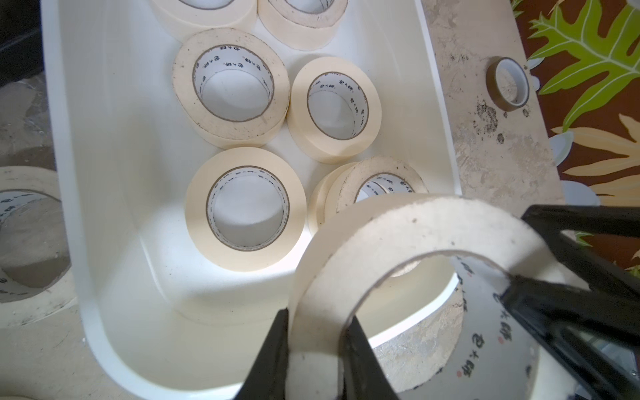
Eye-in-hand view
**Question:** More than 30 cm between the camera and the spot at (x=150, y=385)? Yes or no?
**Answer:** No.

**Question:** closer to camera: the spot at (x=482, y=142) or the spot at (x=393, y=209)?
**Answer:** The spot at (x=393, y=209), it seems.

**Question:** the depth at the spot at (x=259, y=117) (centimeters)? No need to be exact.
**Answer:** Its depth is about 24 cm.

